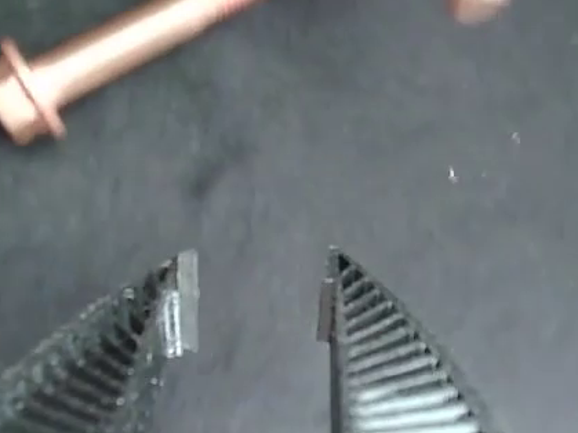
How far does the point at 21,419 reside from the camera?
86mm

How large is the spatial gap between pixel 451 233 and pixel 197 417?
87mm

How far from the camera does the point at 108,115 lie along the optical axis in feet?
0.475

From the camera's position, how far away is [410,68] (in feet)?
0.553

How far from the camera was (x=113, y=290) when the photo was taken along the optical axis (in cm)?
15.1

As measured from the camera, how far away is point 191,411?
0.163 metres

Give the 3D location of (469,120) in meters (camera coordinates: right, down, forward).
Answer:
(0.050, -0.027, 0.177)

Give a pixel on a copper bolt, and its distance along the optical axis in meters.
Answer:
(140, 33), 0.140 meters

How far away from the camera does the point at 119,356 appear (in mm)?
102

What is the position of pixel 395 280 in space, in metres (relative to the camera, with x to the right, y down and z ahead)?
(0.030, 0.018, 0.177)

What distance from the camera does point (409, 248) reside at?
0.177 m

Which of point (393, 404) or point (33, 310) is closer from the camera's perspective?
point (393, 404)

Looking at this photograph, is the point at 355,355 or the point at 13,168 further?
the point at 13,168

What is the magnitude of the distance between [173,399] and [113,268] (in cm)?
3.8

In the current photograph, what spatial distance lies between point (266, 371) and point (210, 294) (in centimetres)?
2.7

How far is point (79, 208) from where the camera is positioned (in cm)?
14.6

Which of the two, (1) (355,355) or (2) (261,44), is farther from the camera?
(2) (261,44)
